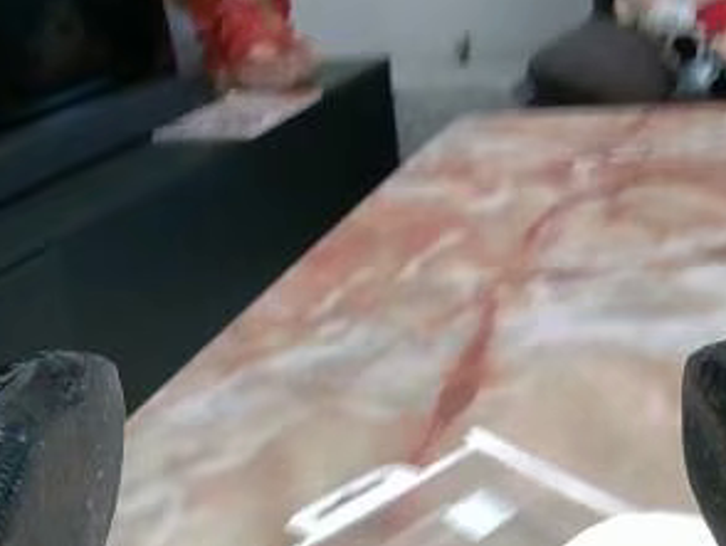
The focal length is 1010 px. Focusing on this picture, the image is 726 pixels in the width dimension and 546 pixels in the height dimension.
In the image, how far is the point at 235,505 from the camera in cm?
37.7

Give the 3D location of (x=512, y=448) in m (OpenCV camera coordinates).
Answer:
(0.058, 0.068, 0.389)

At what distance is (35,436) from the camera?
7.3 cm

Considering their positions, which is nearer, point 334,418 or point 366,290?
point 334,418

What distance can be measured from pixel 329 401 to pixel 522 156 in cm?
37.3

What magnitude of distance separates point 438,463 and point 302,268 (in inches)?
9.38

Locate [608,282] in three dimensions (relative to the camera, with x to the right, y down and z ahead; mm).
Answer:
(127, 5, 523)

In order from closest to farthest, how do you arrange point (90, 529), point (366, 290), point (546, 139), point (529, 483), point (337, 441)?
point (90, 529), point (529, 483), point (337, 441), point (366, 290), point (546, 139)

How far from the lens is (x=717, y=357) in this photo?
0.309ft

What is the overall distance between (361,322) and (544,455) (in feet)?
0.520

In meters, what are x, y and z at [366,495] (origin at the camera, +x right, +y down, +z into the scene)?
(0.001, 0.082, 0.369)

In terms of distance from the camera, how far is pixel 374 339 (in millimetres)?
496

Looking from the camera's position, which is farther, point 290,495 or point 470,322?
point 470,322

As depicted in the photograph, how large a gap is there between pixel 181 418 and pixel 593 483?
0.186 m

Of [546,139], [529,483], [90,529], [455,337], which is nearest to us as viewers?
[90,529]

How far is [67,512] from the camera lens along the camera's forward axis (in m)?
0.081

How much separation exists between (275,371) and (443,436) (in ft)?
0.349

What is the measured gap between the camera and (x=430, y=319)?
0.509 metres

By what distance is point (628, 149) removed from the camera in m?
0.748

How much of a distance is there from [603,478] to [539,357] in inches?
3.93

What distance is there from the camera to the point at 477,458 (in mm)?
384

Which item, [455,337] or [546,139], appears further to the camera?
[546,139]

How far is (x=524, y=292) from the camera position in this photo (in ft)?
1.729
